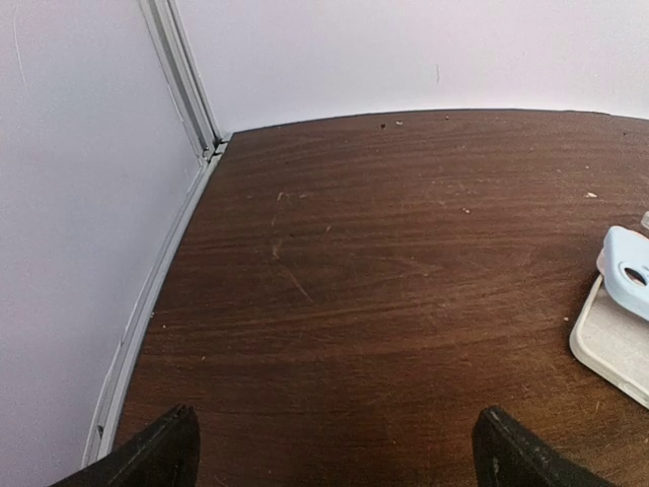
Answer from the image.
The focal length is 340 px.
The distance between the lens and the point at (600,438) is 12.0 cm.
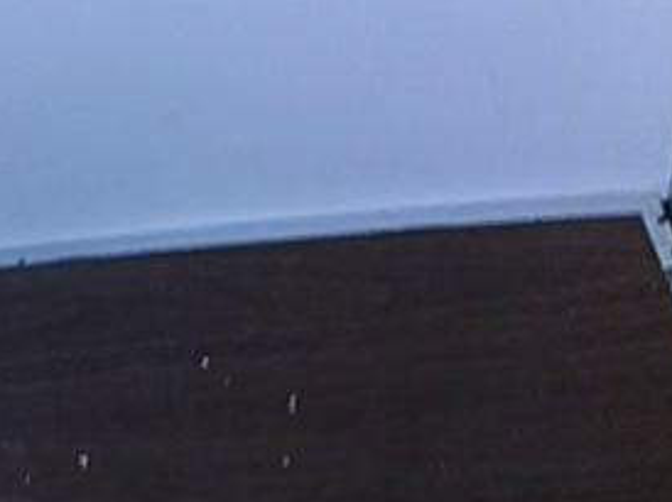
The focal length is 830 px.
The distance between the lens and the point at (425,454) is 39.3 cm.
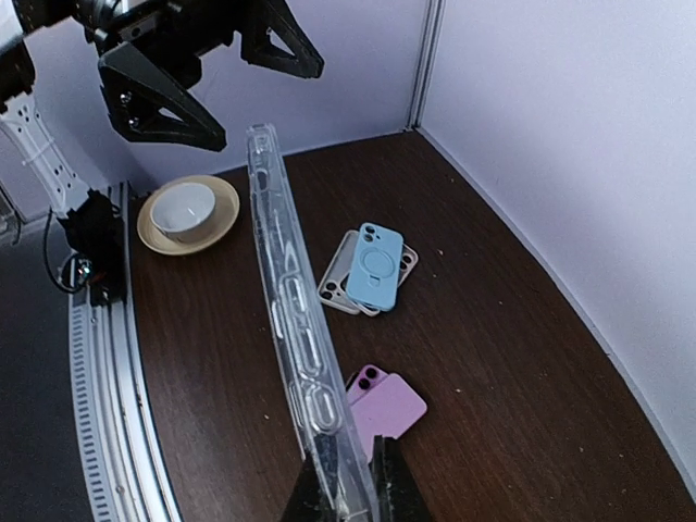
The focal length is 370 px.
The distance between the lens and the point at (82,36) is 43.8 cm.
